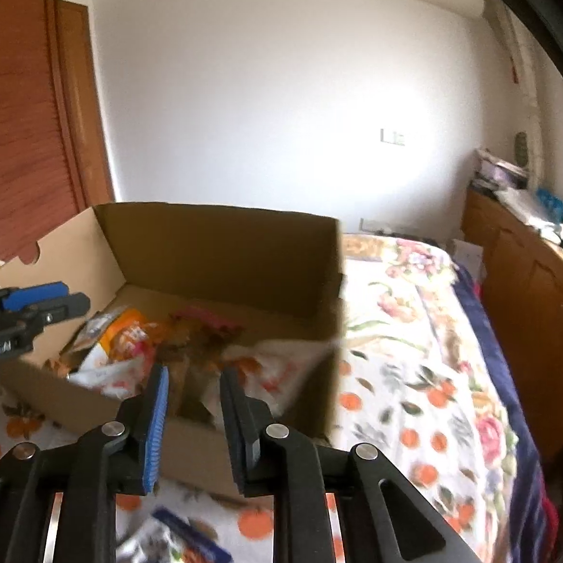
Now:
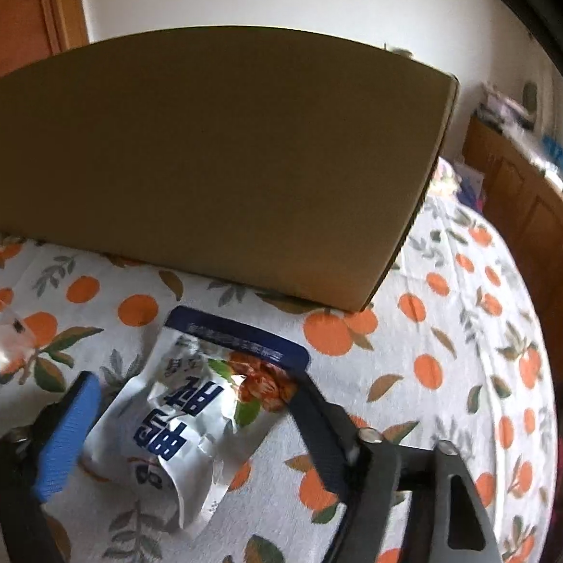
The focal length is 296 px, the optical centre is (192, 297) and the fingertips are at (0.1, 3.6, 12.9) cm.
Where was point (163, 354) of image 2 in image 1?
[147, 533]
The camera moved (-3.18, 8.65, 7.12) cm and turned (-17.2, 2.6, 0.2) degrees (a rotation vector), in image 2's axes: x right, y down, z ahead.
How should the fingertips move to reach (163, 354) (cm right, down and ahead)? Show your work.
In image 1: (147, 533)
Lens distortion: too large to triangulate
Depth ≈ 12.6 cm
Right of the camera = (x - centre x) * depth / focal length = (163 - 192) * 12.6 / 296 = -1.2 cm
Down from the camera = (y - centre y) * depth / focal length = (354 - 297) * 12.6 / 296 = 2.4 cm
Offset = (right, down, depth) - fingertips = (-1.2, 2.4, 12.6) - (0.1, 3.6, 12.9) = (-1.3, -1.2, -0.3) cm
If I closed now, would that point be between the fingertips? maybe
